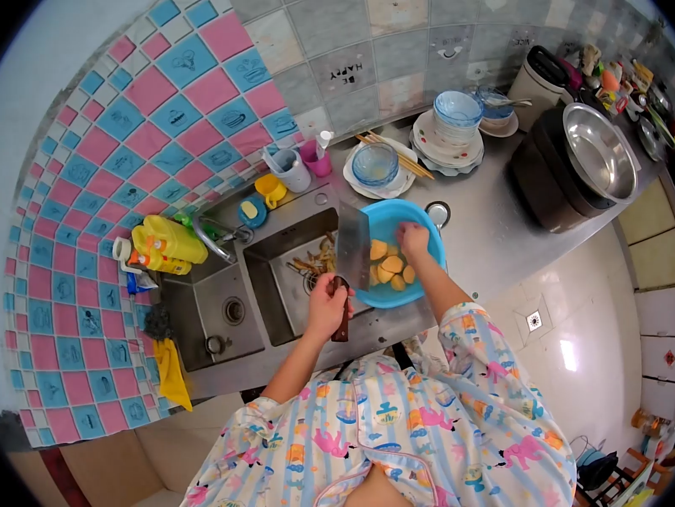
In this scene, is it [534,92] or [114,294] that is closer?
[534,92]

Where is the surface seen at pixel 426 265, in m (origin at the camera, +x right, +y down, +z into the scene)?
(0.172, 0.023, 0.481)

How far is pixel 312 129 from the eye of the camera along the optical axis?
2.165 feet

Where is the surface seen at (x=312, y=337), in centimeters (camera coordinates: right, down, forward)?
(-4.3, 13.9, 41.3)

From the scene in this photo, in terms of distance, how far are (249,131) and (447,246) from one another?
606 mm

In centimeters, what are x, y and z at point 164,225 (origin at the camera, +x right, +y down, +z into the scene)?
(-49.4, -8.0, 61.5)

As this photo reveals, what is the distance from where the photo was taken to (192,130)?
0.476m

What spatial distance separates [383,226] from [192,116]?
0.527 m

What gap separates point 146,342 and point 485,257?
1.137 meters

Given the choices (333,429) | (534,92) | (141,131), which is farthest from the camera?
(534,92)

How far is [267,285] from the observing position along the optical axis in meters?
0.831

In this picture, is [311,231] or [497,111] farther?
[311,231]

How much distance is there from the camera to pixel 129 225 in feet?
1.987

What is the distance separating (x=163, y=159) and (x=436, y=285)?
0.687m

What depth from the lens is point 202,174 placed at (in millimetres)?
648

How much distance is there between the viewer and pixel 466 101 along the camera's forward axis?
51.8 cm

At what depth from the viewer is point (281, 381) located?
39.1cm

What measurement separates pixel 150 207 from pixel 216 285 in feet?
1.419

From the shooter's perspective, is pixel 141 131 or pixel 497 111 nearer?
pixel 141 131

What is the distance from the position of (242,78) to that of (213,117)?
0.380 ft

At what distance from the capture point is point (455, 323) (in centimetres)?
37.0

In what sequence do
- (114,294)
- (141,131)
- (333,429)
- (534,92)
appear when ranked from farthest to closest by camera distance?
1. (114,294)
2. (534,92)
3. (141,131)
4. (333,429)

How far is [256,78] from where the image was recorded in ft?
1.412
